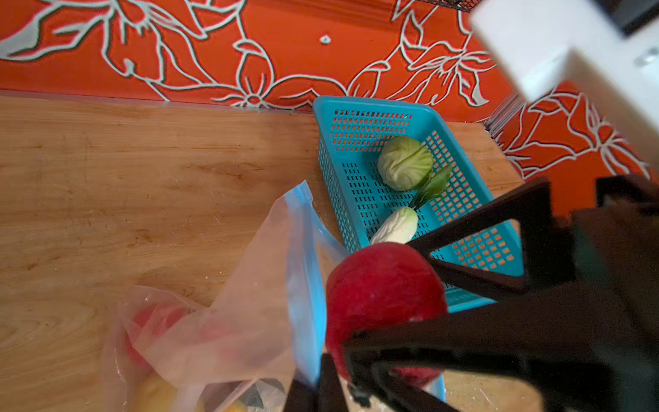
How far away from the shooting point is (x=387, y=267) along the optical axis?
12.7 centimetres

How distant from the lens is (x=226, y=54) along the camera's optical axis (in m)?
0.488

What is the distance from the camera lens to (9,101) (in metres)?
0.394

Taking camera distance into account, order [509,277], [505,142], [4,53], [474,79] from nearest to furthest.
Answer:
1. [509,277]
2. [4,53]
3. [474,79]
4. [505,142]

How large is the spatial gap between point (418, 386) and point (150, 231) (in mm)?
380

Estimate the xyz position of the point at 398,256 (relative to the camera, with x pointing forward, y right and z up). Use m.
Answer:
(0.132, 0.031, -0.021)

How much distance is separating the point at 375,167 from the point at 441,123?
14.1 centimetres

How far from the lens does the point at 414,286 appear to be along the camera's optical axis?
122 mm

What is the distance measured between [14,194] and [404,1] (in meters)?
0.650

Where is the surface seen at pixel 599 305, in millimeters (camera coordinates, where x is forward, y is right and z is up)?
(64, 58, -20)

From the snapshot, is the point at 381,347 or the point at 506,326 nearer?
the point at 506,326

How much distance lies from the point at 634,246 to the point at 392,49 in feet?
1.945

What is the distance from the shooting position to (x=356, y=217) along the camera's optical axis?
14.05 inches

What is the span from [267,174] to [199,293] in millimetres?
213

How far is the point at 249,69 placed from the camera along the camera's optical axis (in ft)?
1.717

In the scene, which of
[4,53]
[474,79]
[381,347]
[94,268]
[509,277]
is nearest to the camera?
[381,347]

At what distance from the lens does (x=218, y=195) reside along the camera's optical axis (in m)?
0.430

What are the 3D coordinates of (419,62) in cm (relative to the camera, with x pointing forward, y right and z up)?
(63.0, 19.4, 29.1)

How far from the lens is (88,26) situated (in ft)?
1.300

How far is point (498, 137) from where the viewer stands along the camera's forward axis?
0.870 metres

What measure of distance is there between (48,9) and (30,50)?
0.241ft

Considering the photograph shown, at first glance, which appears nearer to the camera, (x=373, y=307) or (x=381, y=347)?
(x=381, y=347)

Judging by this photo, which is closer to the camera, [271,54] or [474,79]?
[271,54]
